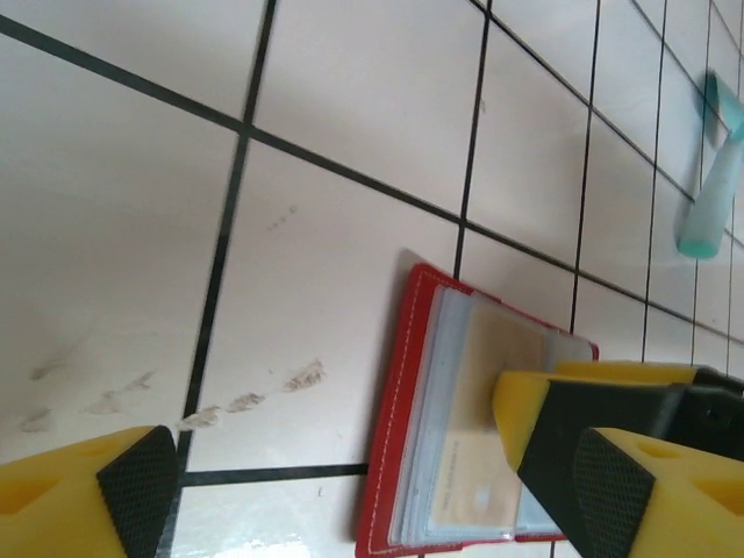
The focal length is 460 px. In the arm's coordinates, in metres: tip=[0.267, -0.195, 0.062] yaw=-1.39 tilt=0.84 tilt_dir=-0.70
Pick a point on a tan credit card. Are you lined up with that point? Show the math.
Tan credit card: pixel (477, 488)
Going straight down, the gripper lands at: (253, 403)
Offset right in the picture ≈ 0.095 m
Offset up in the picture ≈ -0.048 m
Picture right, in the arm's axes = (cos(yaw), sin(yaw)) = (cos(-1.39), sin(-1.39)) = (0.180, -0.984)
Picture up, in the arm's axes = (-sin(yaw), cos(yaw)) = (0.984, 0.180)
Move = offset right × picture right + offset up × picture up = 0.095 × (0.180, -0.984) + (-0.048) × (0.984, 0.180) = (-0.030, -0.102) m
New position = tip + move = (0.267, -0.195) + (-0.030, -0.102) = (0.237, -0.297) m
Length of the move = √((-0.030)² + (-0.102)²) = 0.106 m
Lined up (within 0.02 m)? 0.106 ≥ 0.02, so no
